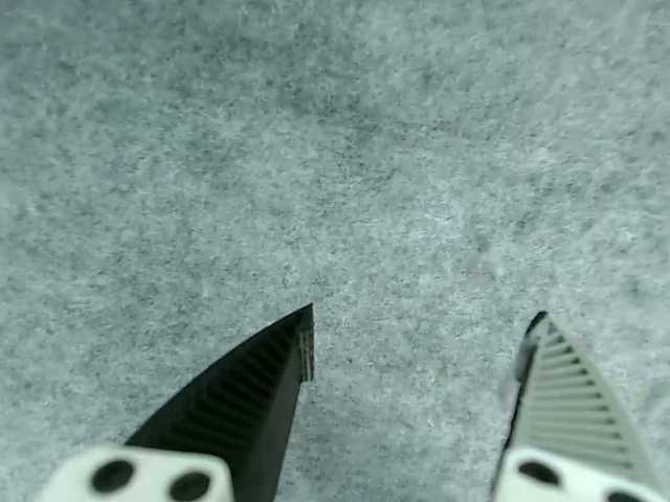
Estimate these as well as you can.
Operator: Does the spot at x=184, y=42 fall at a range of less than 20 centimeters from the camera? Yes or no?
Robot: Yes
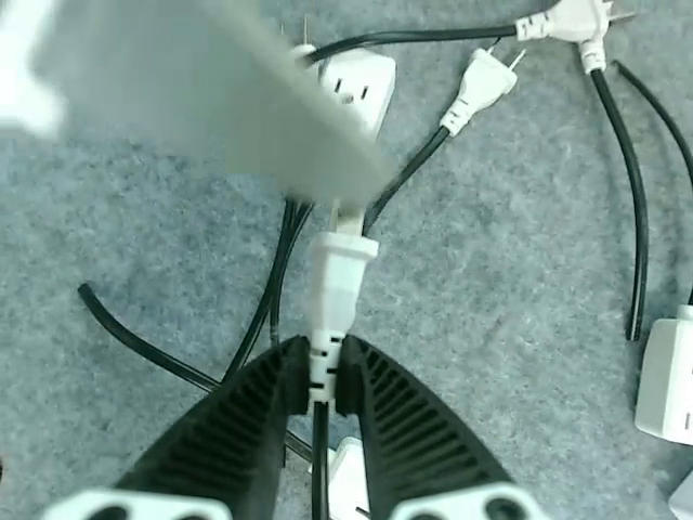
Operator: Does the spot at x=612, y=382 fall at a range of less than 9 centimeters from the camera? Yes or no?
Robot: No
